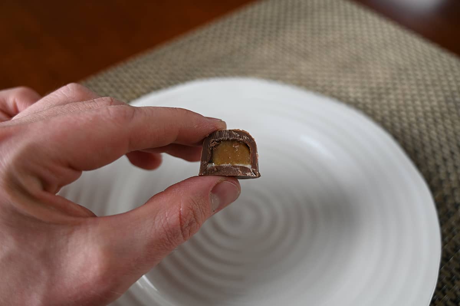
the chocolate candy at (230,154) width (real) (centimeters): 2
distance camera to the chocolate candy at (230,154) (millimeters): 211
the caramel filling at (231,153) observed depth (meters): 0.21
